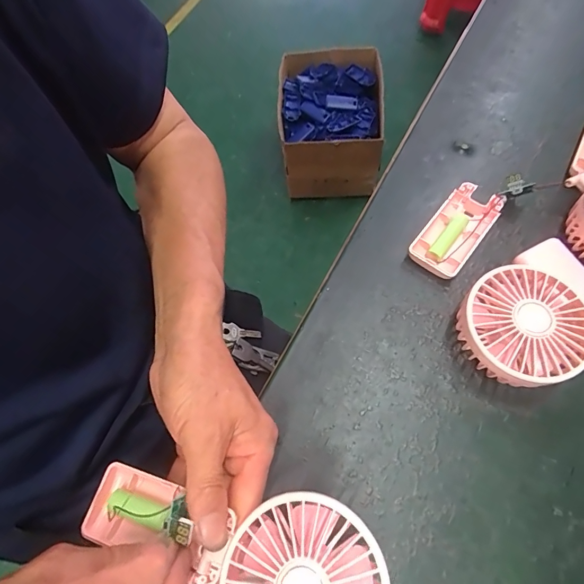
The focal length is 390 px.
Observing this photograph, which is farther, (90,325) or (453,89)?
(453,89)

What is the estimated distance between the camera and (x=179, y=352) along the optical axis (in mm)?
247

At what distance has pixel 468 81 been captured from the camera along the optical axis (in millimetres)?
433

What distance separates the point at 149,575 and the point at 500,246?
351mm

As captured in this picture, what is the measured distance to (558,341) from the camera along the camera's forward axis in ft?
0.884

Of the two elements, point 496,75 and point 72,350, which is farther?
point 496,75

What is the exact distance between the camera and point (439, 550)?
10.33 inches

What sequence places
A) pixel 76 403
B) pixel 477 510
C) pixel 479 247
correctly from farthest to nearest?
pixel 479 247
pixel 76 403
pixel 477 510

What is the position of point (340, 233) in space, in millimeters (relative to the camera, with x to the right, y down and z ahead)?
(143, -171, 1139)

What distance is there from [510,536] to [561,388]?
0.114 meters

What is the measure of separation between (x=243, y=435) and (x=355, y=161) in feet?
3.194

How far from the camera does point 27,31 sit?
20.8 centimetres

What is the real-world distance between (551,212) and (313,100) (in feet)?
2.878

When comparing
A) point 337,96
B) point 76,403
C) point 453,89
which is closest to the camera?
point 76,403

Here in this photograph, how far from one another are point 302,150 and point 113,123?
82.6cm

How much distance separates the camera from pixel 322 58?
1.177 m

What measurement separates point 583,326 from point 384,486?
0.181 metres

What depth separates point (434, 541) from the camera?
26.5 centimetres

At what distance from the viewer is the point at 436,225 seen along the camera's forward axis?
349mm

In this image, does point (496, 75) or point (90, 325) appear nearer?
point (90, 325)

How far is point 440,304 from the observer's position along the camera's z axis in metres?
0.328

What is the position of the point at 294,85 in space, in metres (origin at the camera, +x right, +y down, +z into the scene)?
(0.007, -0.590, 1.106)

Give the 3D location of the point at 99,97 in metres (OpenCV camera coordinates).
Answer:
(-0.133, -0.135, 0.267)
